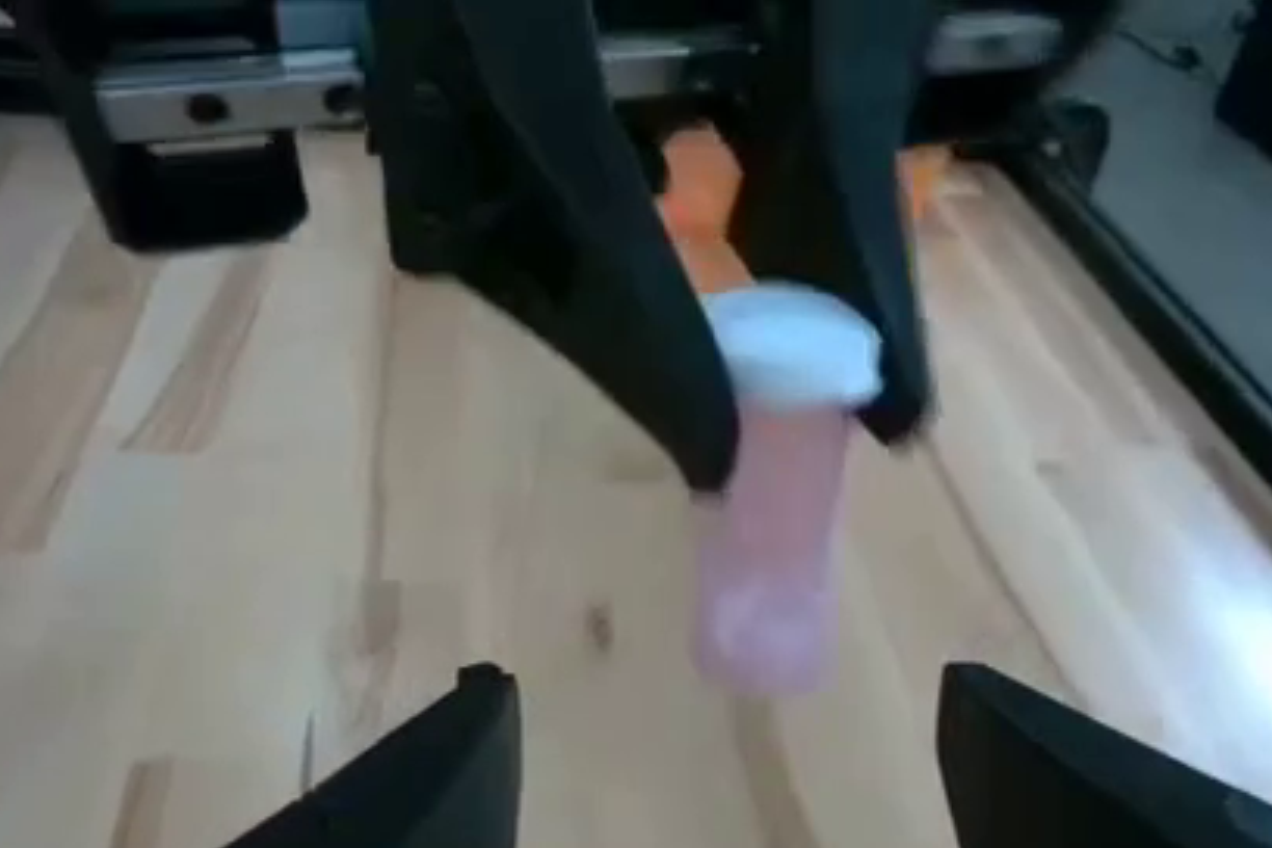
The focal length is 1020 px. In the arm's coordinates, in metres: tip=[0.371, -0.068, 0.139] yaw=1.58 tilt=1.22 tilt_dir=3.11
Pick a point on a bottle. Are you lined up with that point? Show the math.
Bottle: at (774, 509)
Where the gripper would land, going straight down: below the picture
Offset right in the picture ≈ 0.006 m
Offset up in the picture ≈ 0.045 m
Picture right, in the arm's axes = (cos(yaw), sin(yaw)) = (cos(1.58), sin(1.58)) = (-0.009, 1.000)
Picture up, in the arm's axes = (-sin(yaw), cos(yaw)) = (-1.000, -0.009)
Move = offset right × picture right + offset up × picture up = 0.006 × (-0.009, 1.000) + 0.045 × (-1.000, -0.009) = (-0.045, 0.006) m
Goal = tip + move = (0.371, -0.068) + (-0.045, 0.006) = (0.326, -0.062) m
Length of the move = √((-0.045)² + 0.006²) = 0.045 m
Lined up (within 0.02 m)? 0.045 ≥ 0.02, so no
